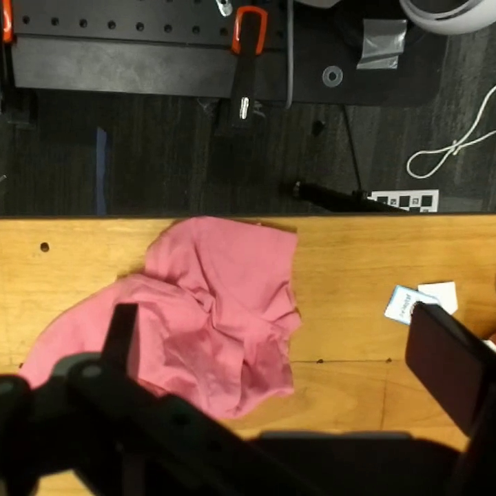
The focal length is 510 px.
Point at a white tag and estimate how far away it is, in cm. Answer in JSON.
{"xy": [403, 297], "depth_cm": 47.9}
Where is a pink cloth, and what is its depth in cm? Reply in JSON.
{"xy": [210, 291], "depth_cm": 45.8}
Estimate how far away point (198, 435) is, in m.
0.087
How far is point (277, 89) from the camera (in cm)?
48.2
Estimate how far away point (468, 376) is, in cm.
12.9
